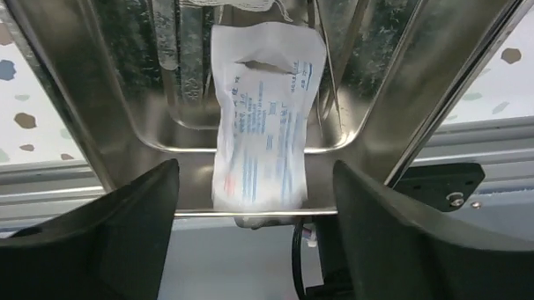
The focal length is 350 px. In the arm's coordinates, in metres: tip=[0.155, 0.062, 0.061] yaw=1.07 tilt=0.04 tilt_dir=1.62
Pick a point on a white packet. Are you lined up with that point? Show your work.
White packet: pixel (264, 99)
Going straight down, the gripper lands at: (254, 114)
Error right in the picture ~ 0.005 m
Error up in the picture ~ 0.008 m
Picture right, in the arm's axes = (cos(yaw), sin(yaw)) = (cos(1.07), sin(1.07)) = (0.480, 0.877)
Picture up, in the arm's axes = (-sin(yaw), cos(yaw)) = (-0.877, 0.480)
Move = error right * picture right + error up * picture up = 0.005 * (0.480, 0.877) + 0.008 * (-0.877, 0.480) = (-0.005, 0.008) m
Target = tip + move = (0.155, 0.062) + (-0.005, 0.008) = (0.150, 0.070) m
Distance to move = sqrt((-0.005)**2 + 0.008**2) = 0.009 m
Lined up (within 0.02 m)? 0.009 < 0.02, so yes
